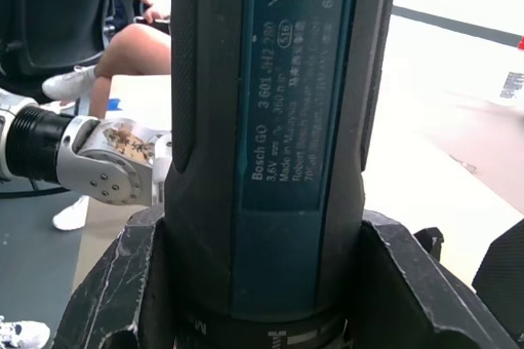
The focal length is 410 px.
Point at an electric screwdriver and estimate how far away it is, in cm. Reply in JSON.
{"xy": [282, 7], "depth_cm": 5.6}
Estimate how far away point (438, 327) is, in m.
0.056
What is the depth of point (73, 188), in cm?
30.0
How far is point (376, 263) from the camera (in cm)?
7.0
